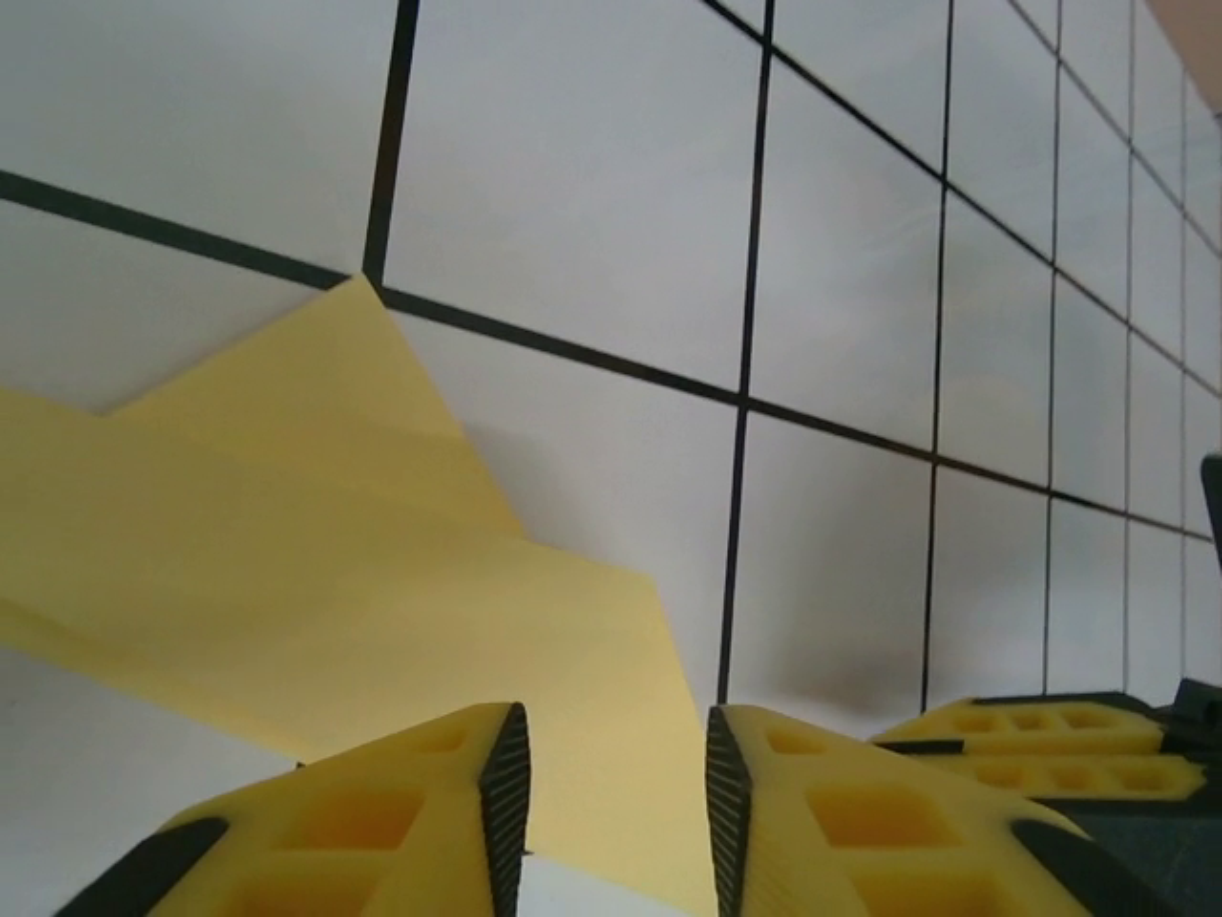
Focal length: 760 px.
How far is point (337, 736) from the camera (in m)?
0.126
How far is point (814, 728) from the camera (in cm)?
8.2
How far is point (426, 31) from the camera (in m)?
0.141
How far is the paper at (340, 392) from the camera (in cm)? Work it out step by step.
Actual span: about 3.5 cm
Edges: (316, 479), (370, 288)
Apparent span = sqrt((370 - 316)^2 + (479 - 288)^2) = 198 px
Depth = focal length * actual span / apparent span = 760 * 3.5 / 198 = 13.4 cm
